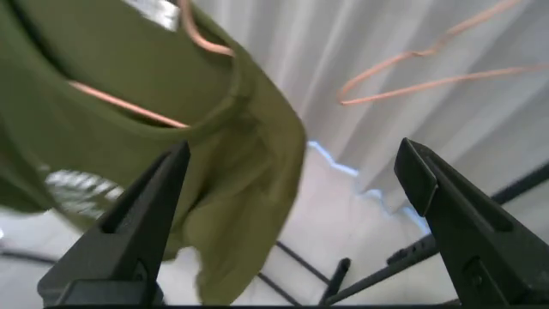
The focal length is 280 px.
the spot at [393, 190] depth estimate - 1256 millimetres.
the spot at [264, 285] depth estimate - 993 millimetres.
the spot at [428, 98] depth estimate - 961 millimetres.
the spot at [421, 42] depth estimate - 893 millimetres.
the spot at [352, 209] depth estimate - 1274 millimetres.
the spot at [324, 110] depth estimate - 1284 millimetres.
